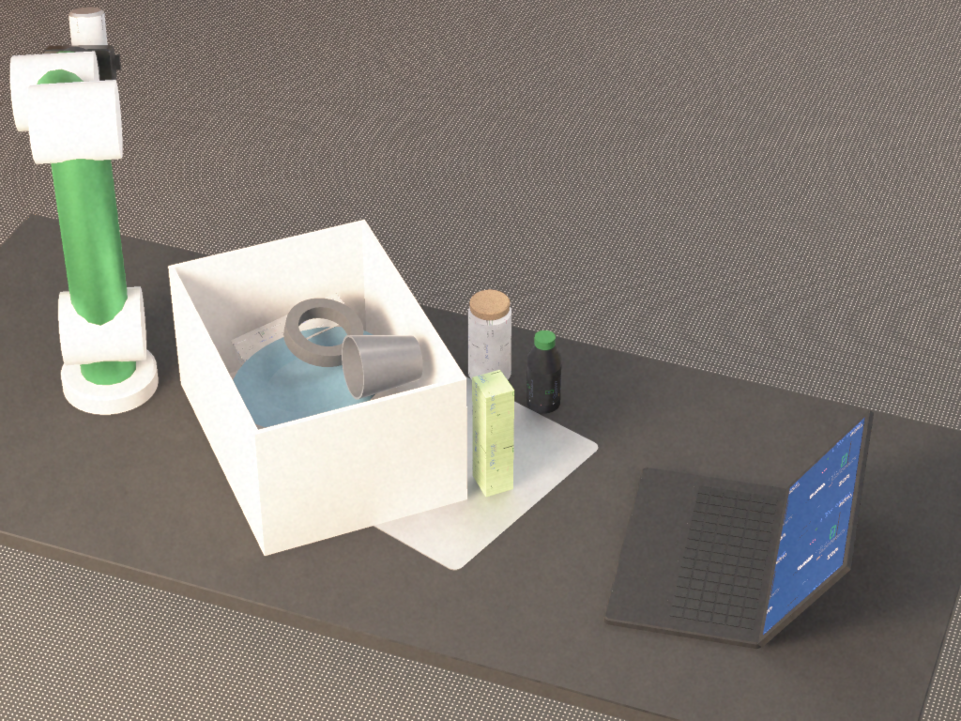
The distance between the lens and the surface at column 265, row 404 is 3.20 metres.
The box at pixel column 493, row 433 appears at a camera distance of 3.14 metres.
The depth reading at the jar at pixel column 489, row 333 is 3.33 metres.
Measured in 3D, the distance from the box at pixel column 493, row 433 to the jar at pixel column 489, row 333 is 0.23 metres.
